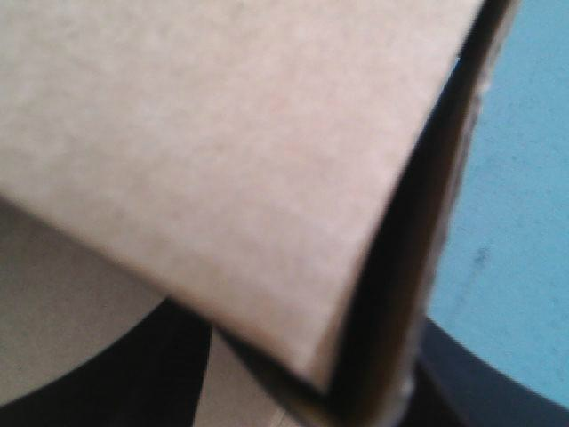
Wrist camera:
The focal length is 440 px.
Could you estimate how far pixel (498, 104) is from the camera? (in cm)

about 25.2 cm

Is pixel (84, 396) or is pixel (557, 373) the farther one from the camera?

pixel (557, 373)

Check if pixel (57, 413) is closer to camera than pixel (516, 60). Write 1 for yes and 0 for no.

1

